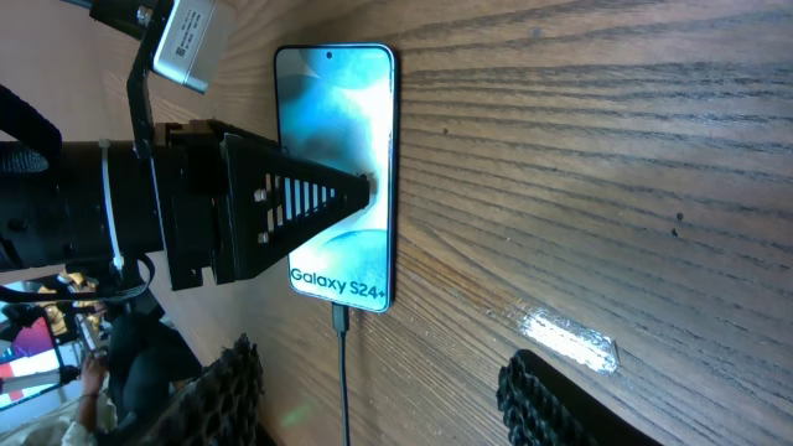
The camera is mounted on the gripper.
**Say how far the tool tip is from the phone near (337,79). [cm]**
17.4 cm in a straight line.

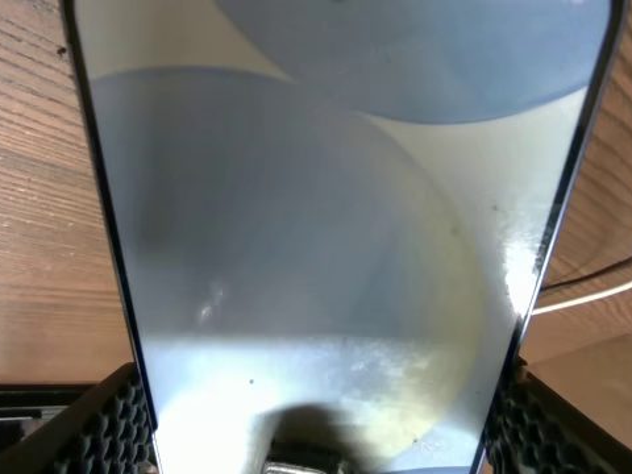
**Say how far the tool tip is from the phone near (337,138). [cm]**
5.6 cm in a straight line.

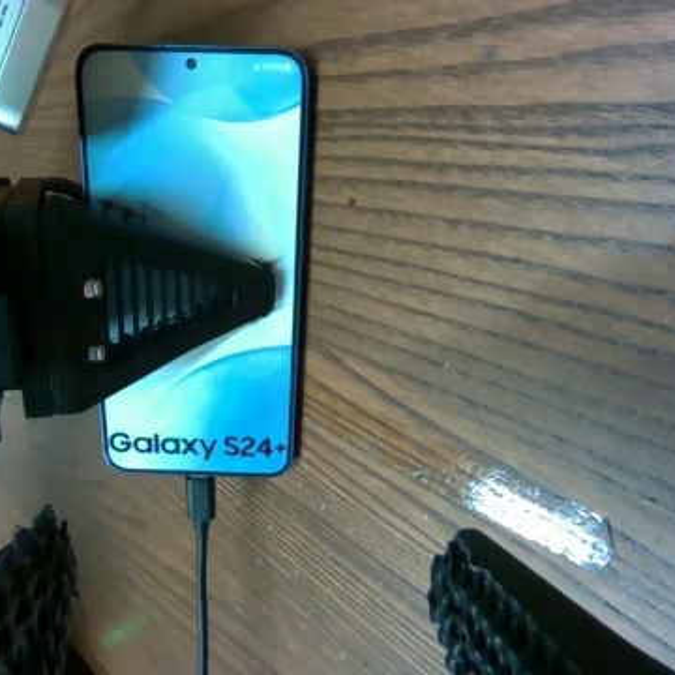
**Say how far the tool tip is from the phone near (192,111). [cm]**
15.7 cm in a straight line.

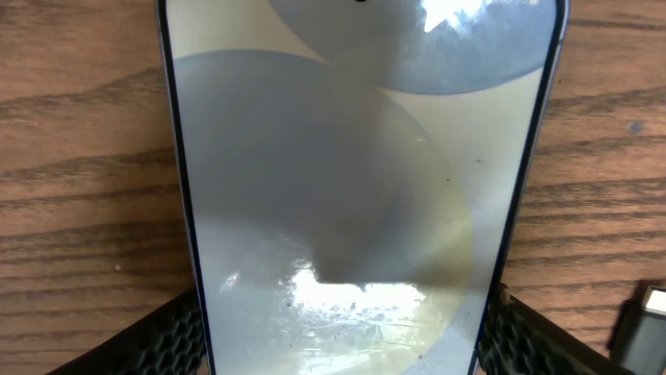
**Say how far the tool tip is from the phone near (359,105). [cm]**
5.8 cm in a straight line.

